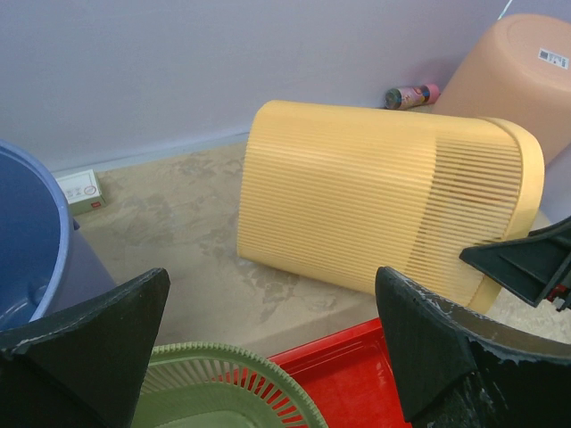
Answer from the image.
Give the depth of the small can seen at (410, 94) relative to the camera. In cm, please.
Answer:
74.0 centimetres
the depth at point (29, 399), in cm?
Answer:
6.9 centimetres
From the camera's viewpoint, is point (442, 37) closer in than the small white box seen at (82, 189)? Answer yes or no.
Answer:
no
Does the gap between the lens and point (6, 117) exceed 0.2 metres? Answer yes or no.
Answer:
yes
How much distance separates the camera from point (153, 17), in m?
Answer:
0.462 metres
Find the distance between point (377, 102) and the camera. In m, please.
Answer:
0.775 metres
